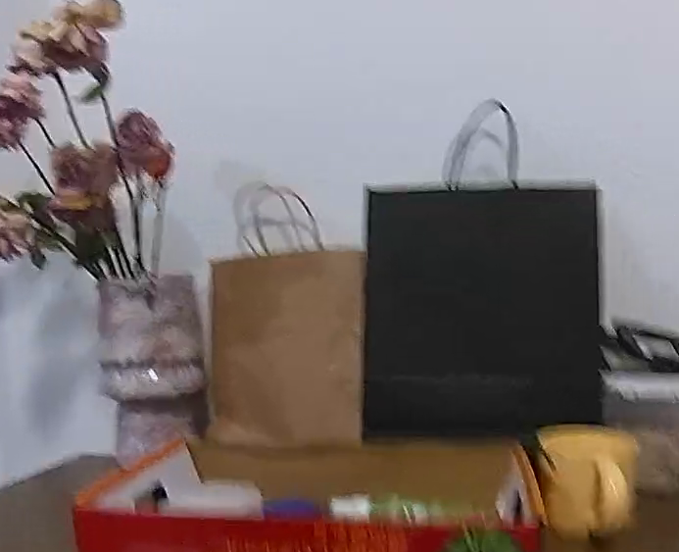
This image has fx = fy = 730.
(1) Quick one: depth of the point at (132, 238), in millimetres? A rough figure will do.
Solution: 928 mm
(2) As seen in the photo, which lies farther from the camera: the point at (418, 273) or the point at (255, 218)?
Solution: The point at (255, 218)
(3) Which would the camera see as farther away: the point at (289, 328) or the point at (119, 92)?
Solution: The point at (119, 92)
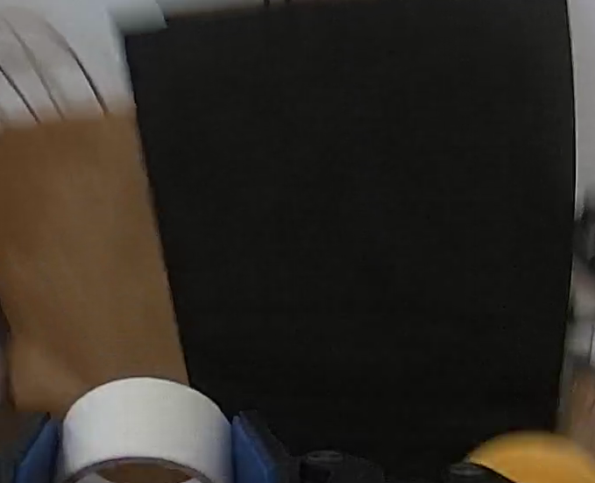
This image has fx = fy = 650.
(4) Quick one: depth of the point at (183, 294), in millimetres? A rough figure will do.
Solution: 422 mm
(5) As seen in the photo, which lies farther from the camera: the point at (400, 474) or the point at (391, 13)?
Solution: The point at (400, 474)
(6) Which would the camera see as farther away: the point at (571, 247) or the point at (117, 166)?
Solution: The point at (117, 166)
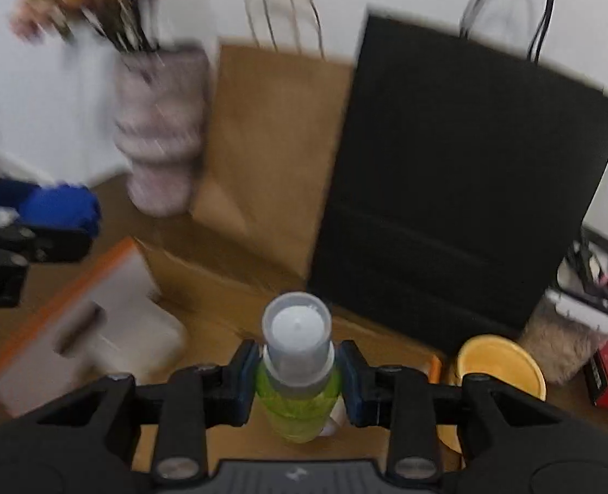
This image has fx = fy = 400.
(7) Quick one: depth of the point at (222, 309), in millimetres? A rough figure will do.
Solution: 419 mm
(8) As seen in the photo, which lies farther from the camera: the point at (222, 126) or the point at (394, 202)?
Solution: The point at (222, 126)
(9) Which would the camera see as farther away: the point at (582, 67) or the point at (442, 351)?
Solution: The point at (442, 351)
